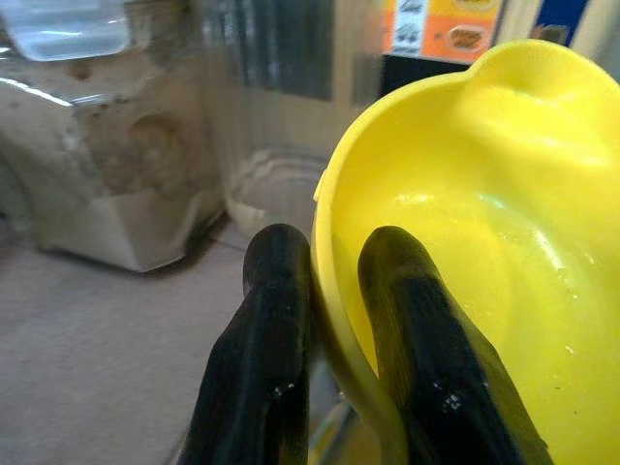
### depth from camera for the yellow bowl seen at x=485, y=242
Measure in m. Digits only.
0.140

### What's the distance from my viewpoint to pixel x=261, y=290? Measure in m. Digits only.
0.069

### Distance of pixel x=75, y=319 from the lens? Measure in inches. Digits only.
8.0

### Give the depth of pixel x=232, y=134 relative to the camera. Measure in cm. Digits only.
19.8

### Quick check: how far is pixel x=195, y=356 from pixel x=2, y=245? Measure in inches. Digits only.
6.3

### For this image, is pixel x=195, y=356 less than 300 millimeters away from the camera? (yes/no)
Yes

